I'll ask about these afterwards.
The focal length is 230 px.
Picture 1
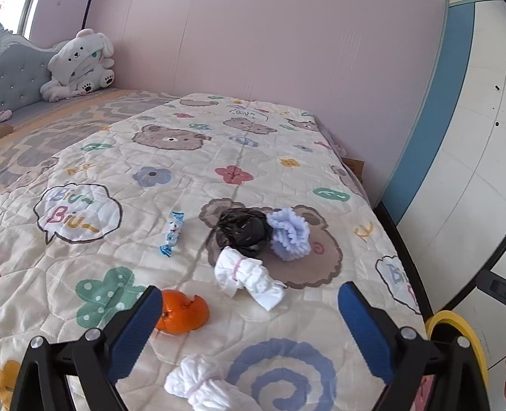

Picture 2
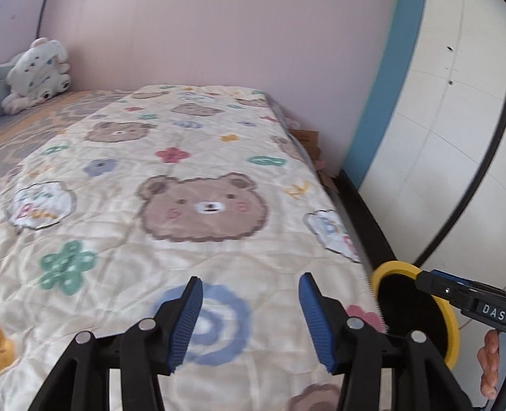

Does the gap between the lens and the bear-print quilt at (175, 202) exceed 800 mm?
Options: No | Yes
No
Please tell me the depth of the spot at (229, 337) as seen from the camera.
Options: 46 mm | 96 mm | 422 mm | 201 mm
201 mm
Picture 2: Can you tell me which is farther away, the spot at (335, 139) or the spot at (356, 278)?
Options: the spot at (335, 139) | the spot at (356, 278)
the spot at (335, 139)
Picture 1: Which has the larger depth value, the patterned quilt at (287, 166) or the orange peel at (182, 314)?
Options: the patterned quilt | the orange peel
the patterned quilt
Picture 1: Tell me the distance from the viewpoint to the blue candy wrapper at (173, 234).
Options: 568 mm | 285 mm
285 mm
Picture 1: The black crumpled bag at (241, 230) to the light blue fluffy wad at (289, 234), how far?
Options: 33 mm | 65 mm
65 mm
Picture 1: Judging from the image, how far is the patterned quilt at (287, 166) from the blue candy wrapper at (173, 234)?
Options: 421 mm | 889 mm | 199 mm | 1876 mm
421 mm
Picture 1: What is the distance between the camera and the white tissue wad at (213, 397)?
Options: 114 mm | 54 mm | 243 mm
114 mm
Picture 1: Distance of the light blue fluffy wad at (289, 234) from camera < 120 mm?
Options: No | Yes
No
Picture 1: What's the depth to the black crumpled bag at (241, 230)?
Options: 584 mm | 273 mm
273 mm
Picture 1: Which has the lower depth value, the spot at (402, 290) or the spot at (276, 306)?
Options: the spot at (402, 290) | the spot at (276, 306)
the spot at (276, 306)
